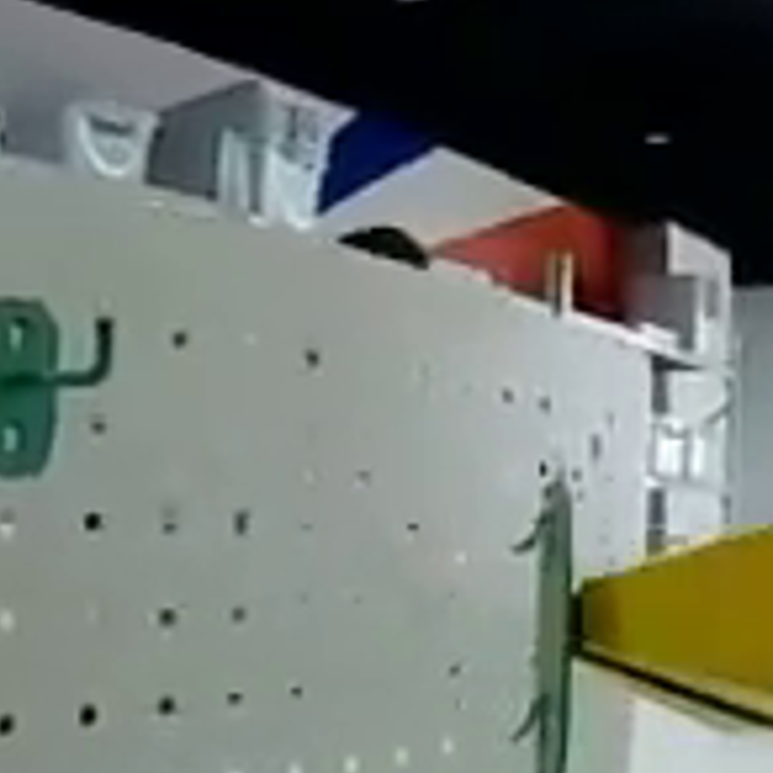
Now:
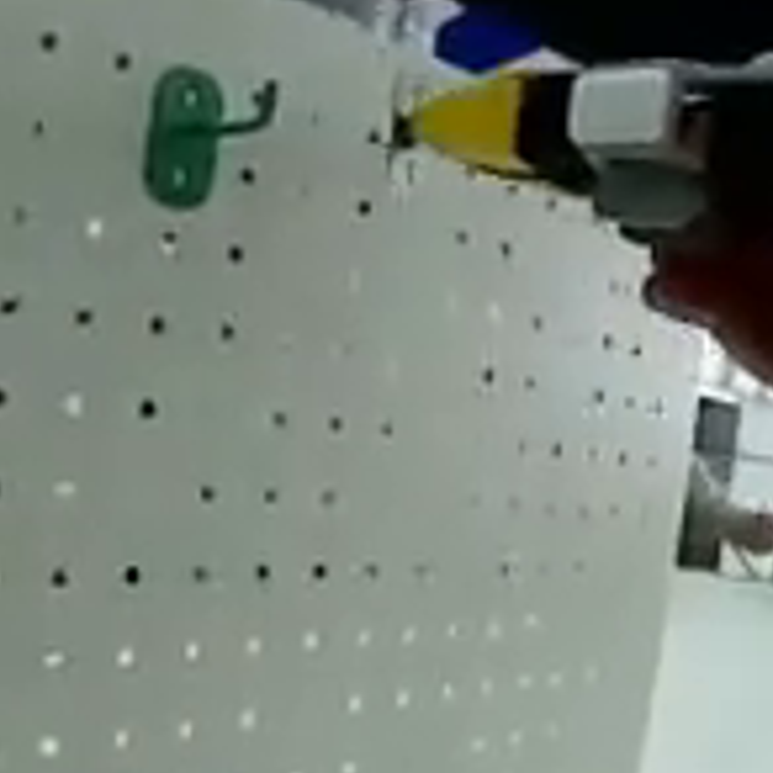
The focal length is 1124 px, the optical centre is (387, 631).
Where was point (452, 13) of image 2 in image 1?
[343, 120]
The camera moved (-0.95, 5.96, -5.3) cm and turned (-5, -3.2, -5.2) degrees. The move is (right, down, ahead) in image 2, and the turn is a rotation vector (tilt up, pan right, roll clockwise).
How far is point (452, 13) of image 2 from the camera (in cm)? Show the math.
Match in image 1: (343, 120)
Lens distortion: too large to triangulate
Depth by eye: about 363.0 cm
